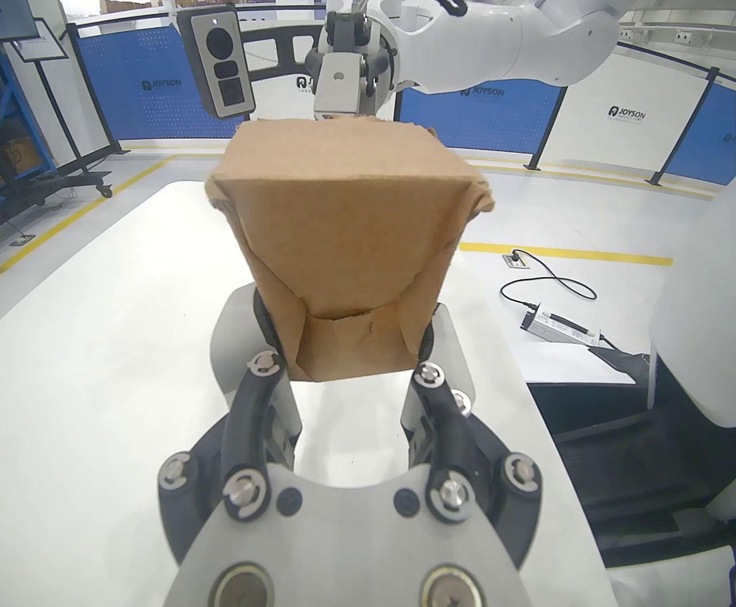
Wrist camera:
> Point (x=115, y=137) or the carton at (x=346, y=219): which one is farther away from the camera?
Probably point (x=115, y=137).
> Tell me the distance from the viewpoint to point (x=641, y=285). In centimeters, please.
I'd say 142.5 centimeters.
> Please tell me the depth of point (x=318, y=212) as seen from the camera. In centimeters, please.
I'd estimate 6.5 centimeters.
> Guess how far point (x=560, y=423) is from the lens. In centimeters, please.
56.7 centimeters or so.
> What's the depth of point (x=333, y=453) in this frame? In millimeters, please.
I'd say 217 millimeters.
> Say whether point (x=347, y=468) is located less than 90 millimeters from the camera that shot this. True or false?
false
